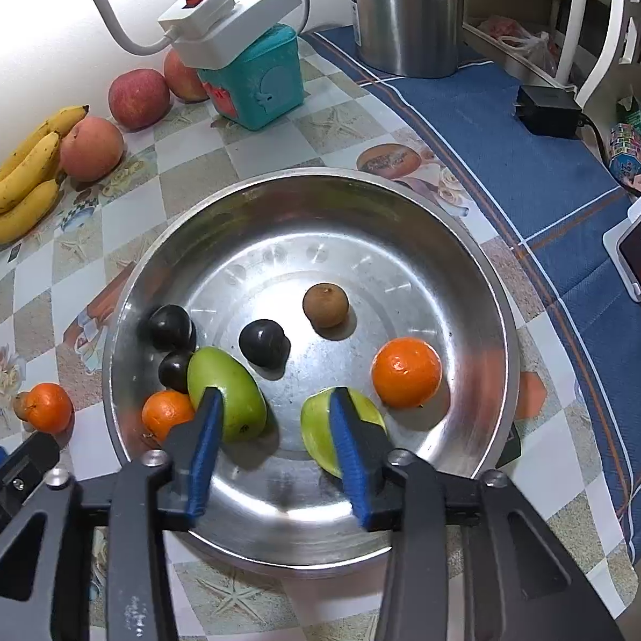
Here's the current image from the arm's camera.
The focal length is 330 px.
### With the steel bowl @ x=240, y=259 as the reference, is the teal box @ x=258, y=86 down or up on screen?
up

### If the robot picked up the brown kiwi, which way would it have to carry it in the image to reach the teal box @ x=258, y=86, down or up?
up

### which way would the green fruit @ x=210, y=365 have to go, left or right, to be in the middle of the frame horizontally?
right

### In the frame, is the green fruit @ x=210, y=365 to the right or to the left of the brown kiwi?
left

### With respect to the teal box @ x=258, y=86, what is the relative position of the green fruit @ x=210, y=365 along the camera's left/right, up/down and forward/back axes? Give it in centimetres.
left 2 / down 21 / back 6

